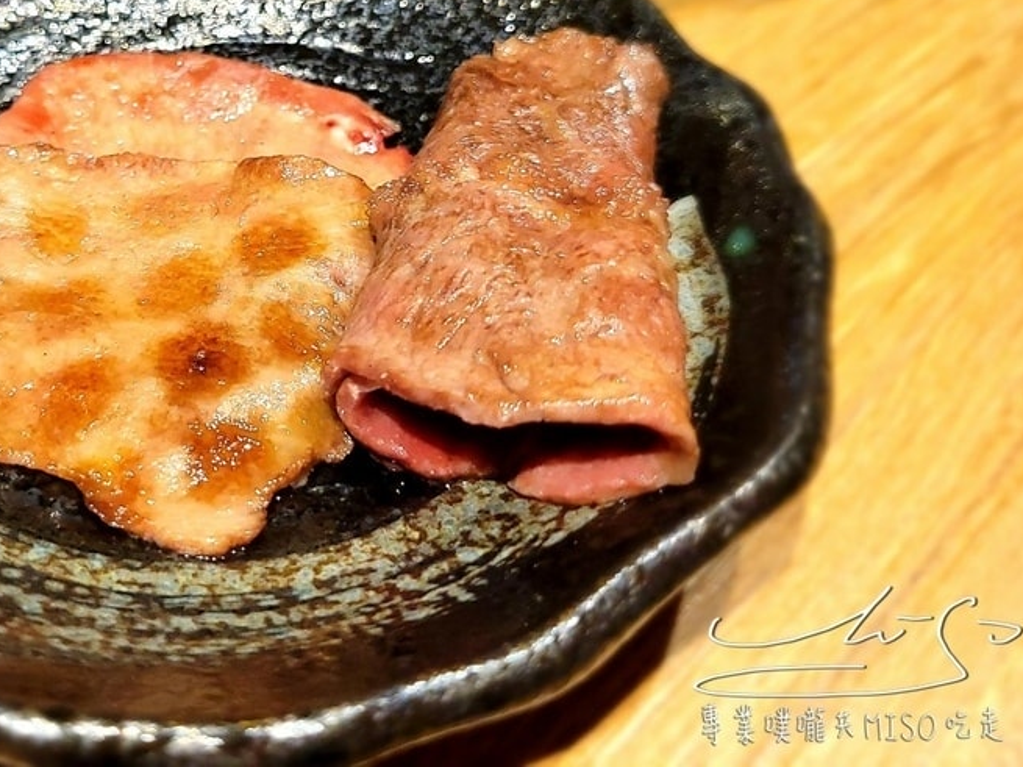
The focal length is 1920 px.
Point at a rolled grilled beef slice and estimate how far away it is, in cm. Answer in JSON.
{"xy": [527, 285], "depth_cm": 25.2}
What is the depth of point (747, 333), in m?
0.25
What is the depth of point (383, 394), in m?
0.25
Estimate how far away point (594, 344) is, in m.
0.24
